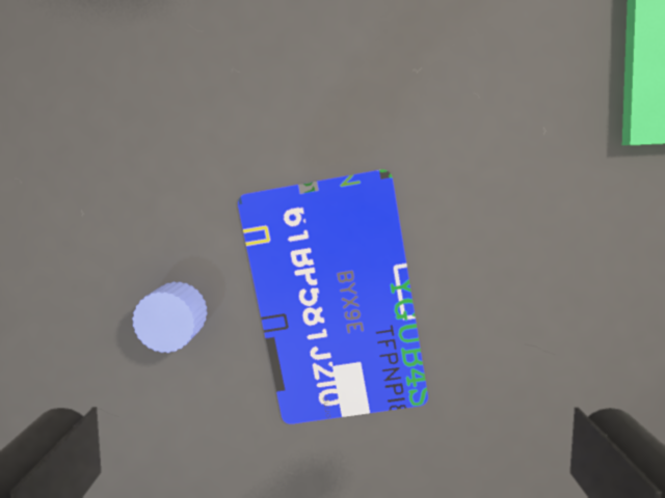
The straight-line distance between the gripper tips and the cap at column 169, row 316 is 9.1 centimeters.
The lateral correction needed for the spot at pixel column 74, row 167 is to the left.
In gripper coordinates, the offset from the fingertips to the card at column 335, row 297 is 0.0 centimeters to the left, 1.0 centimeters up and 8.3 centimeters forward.
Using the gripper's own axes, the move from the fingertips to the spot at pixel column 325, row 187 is 0.3 centimeters to the left, 4.9 centimeters up and 8.3 centimeters forward.
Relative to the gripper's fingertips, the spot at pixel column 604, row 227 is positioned 9.1 centimeters to the right, 3.6 centimeters up and 7.8 centimeters forward.
